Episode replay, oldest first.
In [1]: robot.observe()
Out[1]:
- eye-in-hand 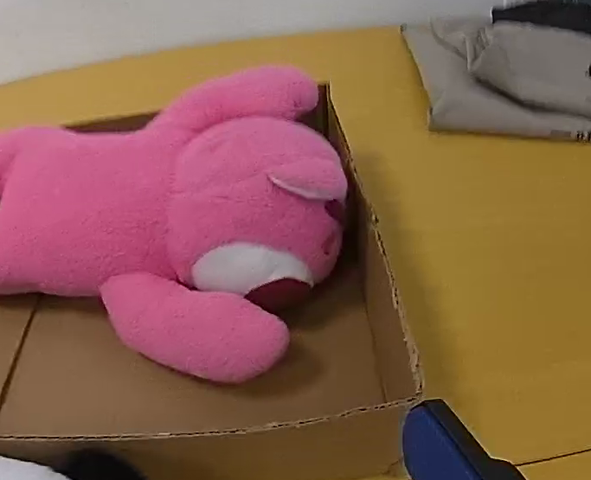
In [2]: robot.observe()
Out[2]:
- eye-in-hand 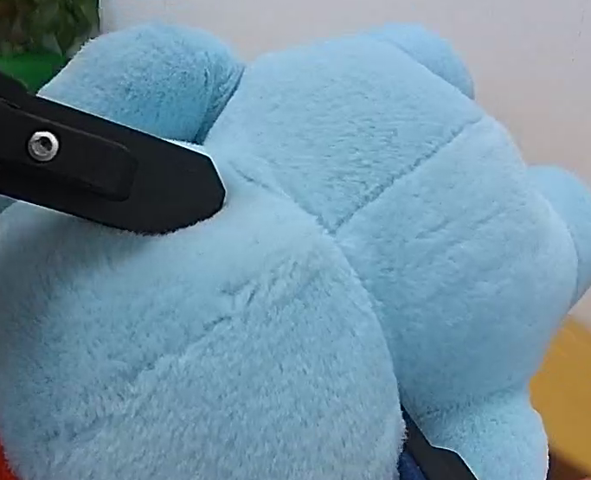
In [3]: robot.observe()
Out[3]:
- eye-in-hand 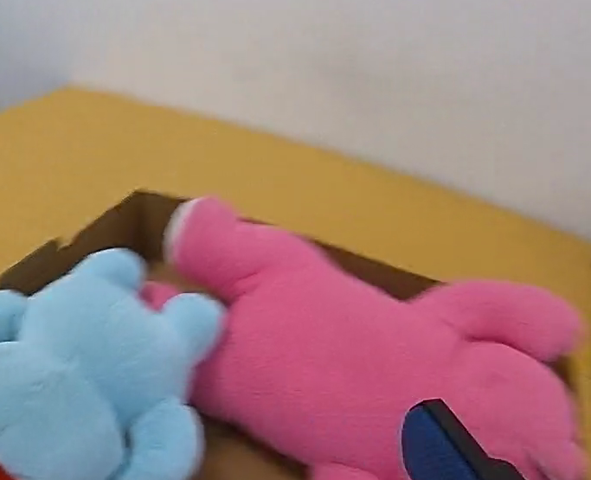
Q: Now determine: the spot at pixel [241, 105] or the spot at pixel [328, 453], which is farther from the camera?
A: The spot at pixel [241, 105].
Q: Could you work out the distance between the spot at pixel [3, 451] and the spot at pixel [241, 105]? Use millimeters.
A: 812 mm.
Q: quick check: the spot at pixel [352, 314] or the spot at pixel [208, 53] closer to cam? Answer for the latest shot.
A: The spot at pixel [352, 314].
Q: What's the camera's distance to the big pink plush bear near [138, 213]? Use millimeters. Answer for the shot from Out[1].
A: 338 mm.
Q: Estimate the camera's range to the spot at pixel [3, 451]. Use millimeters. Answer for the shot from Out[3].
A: 228 mm.
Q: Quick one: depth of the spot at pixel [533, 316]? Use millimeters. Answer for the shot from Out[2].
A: 113 mm.
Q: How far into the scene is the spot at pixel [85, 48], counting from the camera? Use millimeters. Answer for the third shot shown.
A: 989 mm.
